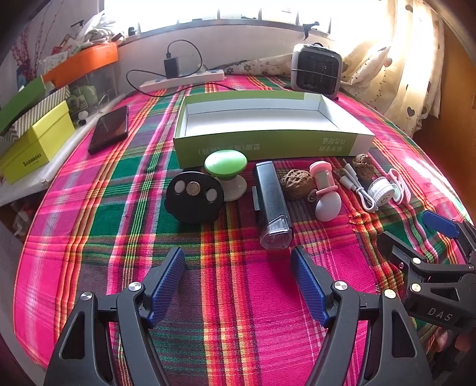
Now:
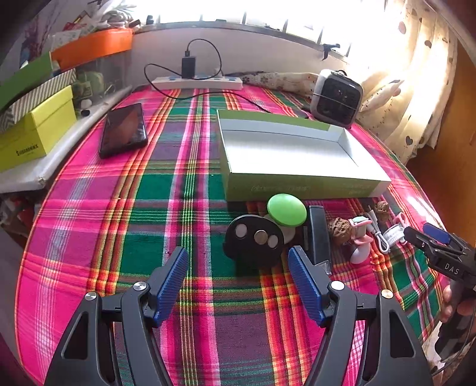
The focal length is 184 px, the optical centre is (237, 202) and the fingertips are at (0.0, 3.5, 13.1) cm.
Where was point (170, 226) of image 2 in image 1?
[131, 195]
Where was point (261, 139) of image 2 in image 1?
[229, 116]
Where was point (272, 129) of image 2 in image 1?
[242, 105]
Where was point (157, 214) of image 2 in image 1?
[124, 187]
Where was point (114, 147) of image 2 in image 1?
[99, 143]
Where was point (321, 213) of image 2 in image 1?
[271, 166]
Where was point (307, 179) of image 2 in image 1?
[260, 135]
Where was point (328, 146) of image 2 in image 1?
[306, 114]
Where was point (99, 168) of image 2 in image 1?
[88, 162]
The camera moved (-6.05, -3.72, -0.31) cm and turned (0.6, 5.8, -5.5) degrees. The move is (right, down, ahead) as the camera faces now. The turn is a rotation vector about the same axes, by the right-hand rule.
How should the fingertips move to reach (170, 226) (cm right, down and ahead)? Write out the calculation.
Same point in image 1: (131, 195)
Lens distortion: too large to triangulate
Depth ≈ 15.2 cm
Right of the camera ≈ -5.9 cm
Down from the camera ≈ 2.1 cm
From the fingertips = (right, down, depth) − fingertips = (-5.9, 2.1, 15.2) − (0.0, 3.5, 13.1) = (-5.9, -1.4, 2.1) cm
Would closing now pinch that exact spot? no
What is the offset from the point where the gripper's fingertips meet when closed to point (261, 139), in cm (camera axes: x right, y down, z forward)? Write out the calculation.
Same point in image 1: (229, 116)
Lens distortion: small
Without the rotation = (229, 116) rotated by (-0.6, -5.8, 5.5) degrees = (219, 116)
Shift in x = 219 − 261 = -42 px
Pixels from centre = 219 − 237 = -18 px
Depth = (focal length × move right − pixels from centre × move ahead) ÷ shift = (184 × (-6.05) − (-18) × (-0.31)) ÷ (-42) = (-1113.2 − 5.58) ÷ (-42) = -1118.78 ÷ (-42) = 26.6 cm
Right of the camera ≈ 3.7 cm
Down from the camera ≈ -9.6 cm
From the fingertips = (right, down, depth) − fingertips = (3.7, -9.6, 26.6) − (0.0, 3.5, 13.1) = (3.7, -13.1, 13.5) cm
Would closing now pinch that exact spot? no
